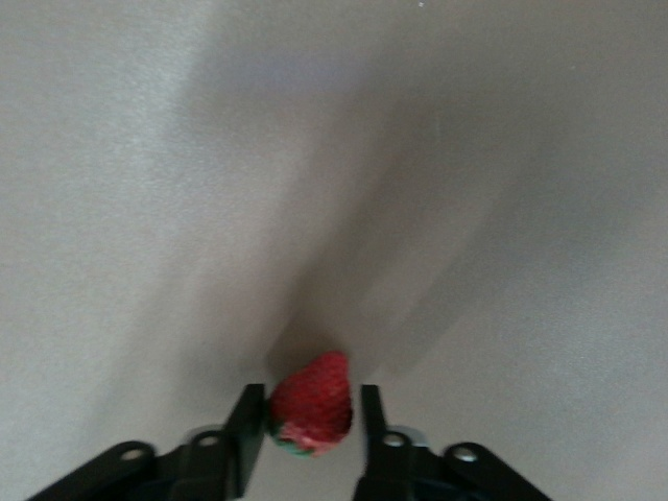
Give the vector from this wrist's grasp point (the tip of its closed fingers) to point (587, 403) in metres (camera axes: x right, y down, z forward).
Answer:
(0.117, 0.001, 0.006)

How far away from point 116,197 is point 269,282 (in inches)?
2.20

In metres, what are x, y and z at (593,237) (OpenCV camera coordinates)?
(0.092, -0.006, 0.144)

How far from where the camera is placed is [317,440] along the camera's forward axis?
0.139m

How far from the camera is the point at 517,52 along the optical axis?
0.396ft

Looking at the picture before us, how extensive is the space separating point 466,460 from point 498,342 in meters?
0.062

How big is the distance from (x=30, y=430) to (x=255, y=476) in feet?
0.293

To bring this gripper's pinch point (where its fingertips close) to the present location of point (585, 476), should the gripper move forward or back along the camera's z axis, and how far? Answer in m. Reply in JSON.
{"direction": "forward", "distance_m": 0.021}

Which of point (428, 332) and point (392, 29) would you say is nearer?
point (392, 29)

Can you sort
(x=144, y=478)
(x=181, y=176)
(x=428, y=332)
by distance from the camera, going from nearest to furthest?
(x=144, y=478)
(x=181, y=176)
(x=428, y=332)

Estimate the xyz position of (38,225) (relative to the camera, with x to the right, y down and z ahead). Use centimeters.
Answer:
(-9.6, -0.9, 12.9)

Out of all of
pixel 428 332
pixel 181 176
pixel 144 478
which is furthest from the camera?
pixel 428 332

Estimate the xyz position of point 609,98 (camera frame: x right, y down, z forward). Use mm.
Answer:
(86, -50, 127)

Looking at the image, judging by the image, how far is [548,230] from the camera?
0.142m

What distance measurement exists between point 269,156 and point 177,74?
0.113 ft

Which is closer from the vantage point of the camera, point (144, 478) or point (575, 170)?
point (144, 478)

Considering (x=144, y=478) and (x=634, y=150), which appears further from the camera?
(x=634, y=150)

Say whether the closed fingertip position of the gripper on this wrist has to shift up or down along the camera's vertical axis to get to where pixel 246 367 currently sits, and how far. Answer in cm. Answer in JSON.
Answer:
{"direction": "up", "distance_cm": 2.0}

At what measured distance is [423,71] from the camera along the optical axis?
121mm

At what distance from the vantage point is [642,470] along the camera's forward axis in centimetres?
18.6

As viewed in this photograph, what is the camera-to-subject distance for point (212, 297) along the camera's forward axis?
0.142 meters

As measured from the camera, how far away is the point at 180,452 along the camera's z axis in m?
0.118

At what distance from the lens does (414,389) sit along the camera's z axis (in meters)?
0.162

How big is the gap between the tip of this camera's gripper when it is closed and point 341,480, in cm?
4.1

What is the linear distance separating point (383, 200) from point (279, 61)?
0.174 feet

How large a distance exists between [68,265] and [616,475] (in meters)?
0.247

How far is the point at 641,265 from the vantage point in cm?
15.0
